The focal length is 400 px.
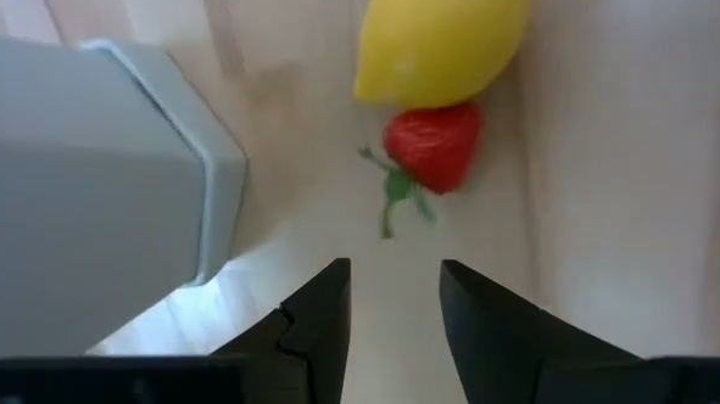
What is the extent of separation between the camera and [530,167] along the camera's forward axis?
0.152 m

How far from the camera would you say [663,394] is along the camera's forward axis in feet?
0.120

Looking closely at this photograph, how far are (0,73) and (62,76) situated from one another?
1.9 cm

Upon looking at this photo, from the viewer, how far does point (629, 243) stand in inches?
5.94

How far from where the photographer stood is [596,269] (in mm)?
160

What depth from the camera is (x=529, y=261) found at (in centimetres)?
16.8

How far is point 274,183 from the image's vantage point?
0.621ft

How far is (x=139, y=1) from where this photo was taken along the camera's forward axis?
0.180 m

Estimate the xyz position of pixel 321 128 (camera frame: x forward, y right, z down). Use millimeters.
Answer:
(172, -17, -32)

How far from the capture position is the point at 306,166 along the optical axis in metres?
0.181

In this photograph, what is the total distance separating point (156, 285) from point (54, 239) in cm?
4.4

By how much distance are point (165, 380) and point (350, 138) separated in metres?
0.142

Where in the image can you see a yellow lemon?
(441,39)

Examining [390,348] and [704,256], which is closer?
[704,256]

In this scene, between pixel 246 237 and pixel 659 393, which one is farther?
pixel 246 237

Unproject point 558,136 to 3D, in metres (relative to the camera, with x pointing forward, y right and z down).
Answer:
(0.144, 0.073, -0.024)

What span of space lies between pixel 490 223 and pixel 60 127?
15.5 centimetres

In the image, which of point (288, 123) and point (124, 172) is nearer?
point (124, 172)
